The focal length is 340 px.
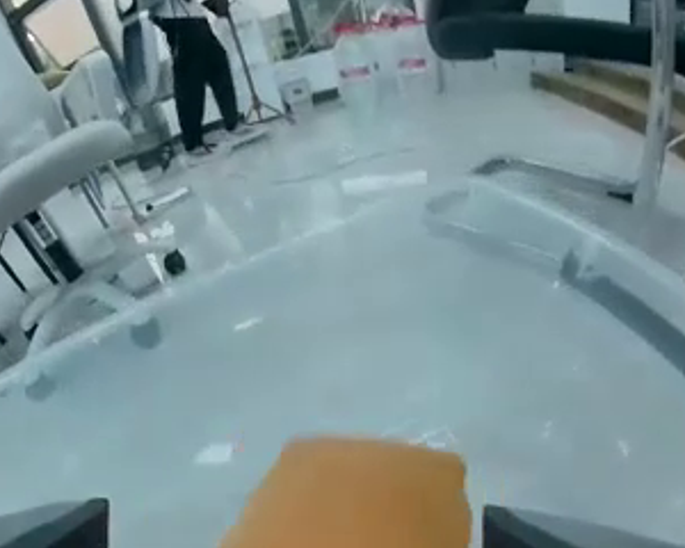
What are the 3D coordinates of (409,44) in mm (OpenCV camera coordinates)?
(476, -1536, 2205)

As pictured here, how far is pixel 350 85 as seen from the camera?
239.7 centimetres

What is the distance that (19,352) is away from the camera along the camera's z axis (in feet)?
2.569

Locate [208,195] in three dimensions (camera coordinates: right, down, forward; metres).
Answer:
(-0.577, -0.363, 1.467)

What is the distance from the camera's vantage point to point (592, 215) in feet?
2.820

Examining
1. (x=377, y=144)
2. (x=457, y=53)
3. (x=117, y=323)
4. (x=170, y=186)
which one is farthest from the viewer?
(x=170, y=186)

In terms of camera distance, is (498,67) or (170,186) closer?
(170,186)

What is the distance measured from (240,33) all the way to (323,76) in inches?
29.68

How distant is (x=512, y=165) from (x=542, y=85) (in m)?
1.741

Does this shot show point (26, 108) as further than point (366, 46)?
No

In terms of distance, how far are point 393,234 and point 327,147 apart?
145.4 cm

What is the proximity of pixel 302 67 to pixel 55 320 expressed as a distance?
9.120 ft

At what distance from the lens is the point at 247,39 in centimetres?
235.1

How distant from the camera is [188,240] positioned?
1.116 m

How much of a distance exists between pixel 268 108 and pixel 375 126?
3.813ft

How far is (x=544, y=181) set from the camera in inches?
40.74

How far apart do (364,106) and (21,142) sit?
209.3 centimetres

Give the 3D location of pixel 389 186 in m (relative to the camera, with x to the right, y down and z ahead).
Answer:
(0.155, -0.290, 1.162)

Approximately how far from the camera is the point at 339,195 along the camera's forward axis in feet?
3.833

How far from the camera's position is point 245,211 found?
4.005ft

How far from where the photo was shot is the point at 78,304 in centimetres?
71.1

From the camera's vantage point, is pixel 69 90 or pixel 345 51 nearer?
pixel 69 90

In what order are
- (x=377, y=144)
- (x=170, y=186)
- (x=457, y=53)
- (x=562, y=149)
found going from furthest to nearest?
1. (x=170, y=186)
2. (x=377, y=144)
3. (x=562, y=149)
4. (x=457, y=53)
